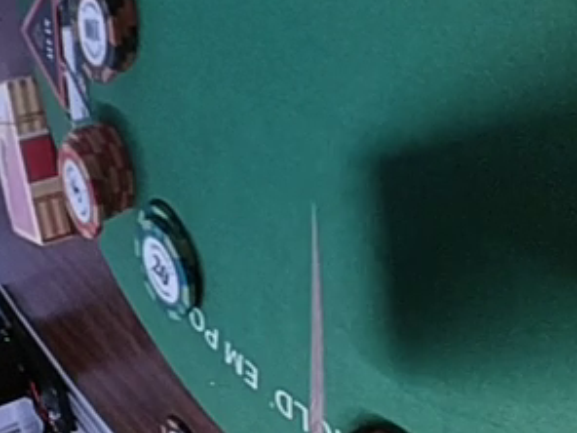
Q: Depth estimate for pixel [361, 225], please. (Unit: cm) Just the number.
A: 16
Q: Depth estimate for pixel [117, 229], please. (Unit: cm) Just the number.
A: 29
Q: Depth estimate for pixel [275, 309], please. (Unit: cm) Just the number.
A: 20
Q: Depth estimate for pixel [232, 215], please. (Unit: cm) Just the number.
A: 21
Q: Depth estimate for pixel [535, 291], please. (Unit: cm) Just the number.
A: 12
